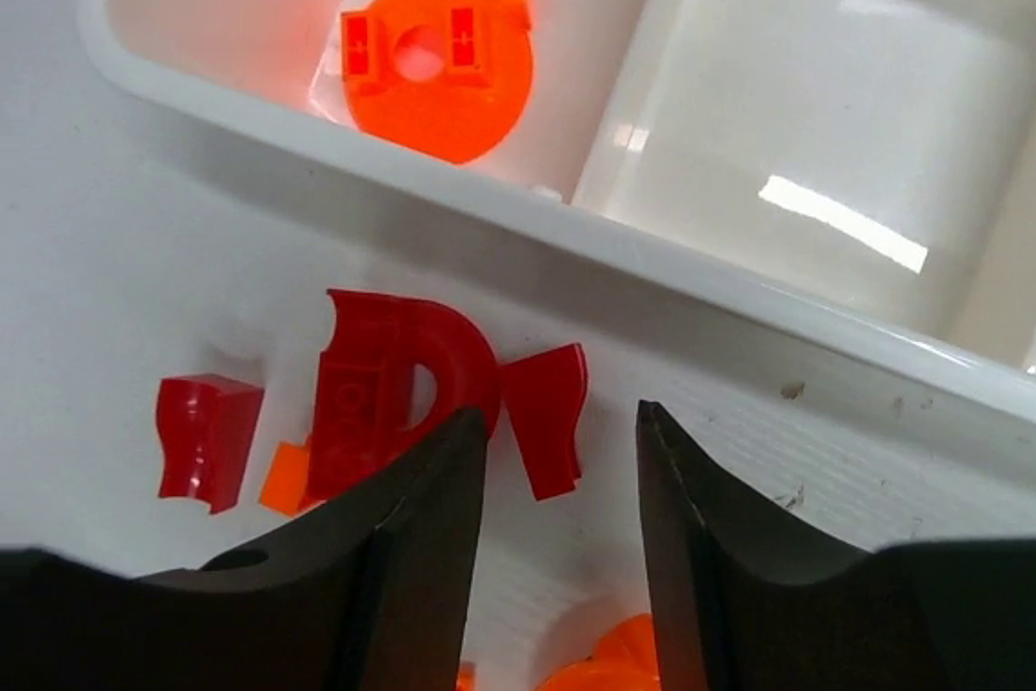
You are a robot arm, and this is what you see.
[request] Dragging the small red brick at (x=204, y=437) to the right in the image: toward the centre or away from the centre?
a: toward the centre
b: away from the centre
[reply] a
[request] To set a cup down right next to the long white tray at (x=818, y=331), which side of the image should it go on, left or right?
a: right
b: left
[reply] a
